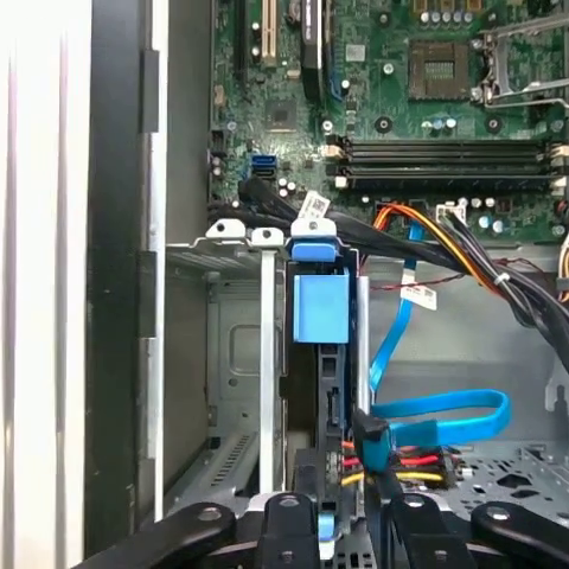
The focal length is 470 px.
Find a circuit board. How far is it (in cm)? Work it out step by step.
Location: (408, 65)
Edges: (212, 122), (566, 122)
Size in pixels = 566 − 212 = 354 px
Real size ≈ 24.2 cm
Distance from the camera = focal length × real size ÷ size in pixels = 470 × 24.2 ÷ 354 = 32.1 cm
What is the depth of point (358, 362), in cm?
19.1
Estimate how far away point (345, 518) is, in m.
0.18
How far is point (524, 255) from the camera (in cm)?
32.5
